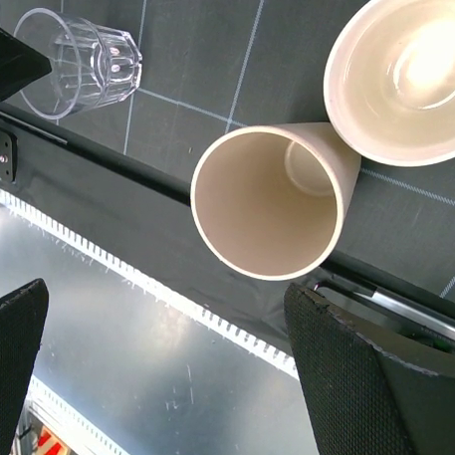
<question>For alignment with the tan cup at pixel <271, 193>, what lateral step should the arm take?</question>
<answer>Right 77 mm.</answer>
<question>How far must the jaws travel forward to reach the level of the tan cup at pixel <271, 193>?</question>
<answer>133 mm.</answer>
